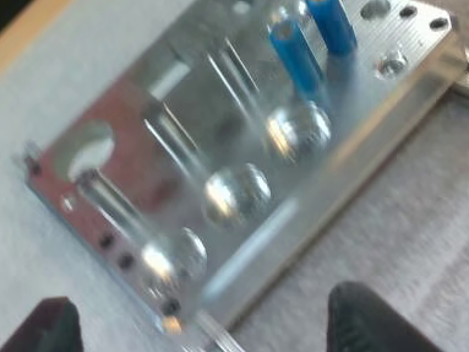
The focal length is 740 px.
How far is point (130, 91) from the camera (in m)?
0.49
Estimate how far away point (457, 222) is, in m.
0.40
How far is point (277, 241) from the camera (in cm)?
39.8
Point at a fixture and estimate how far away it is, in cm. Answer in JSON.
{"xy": [260, 161], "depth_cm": 41.8}
